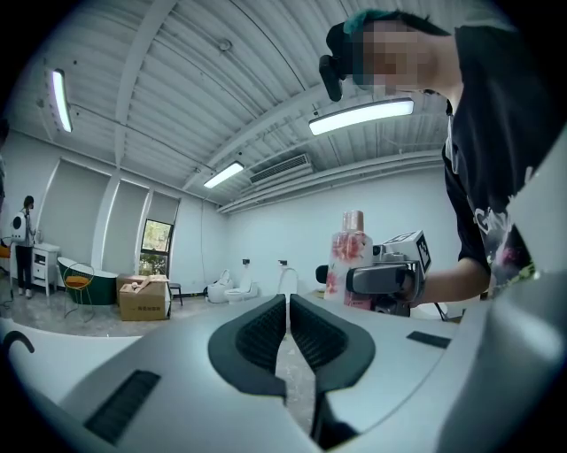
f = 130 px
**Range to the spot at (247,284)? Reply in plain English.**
Relative to the camera, the spot at (247,284) sits at a depth of 2.83 m.

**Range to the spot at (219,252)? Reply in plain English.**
Relative to the camera, the spot at (219,252) sits at a depth of 3.87 m.

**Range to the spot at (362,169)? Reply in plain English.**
Relative to the camera, the spot at (362,169) sits at a depth of 1.94 m.

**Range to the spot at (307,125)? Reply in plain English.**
Relative to the camera, the spot at (307,125) sits at a depth of 1.64 m.

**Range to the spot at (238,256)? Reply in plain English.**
Relative to the camera, the spot at (238,256) sits at a depth of 3.61 m.

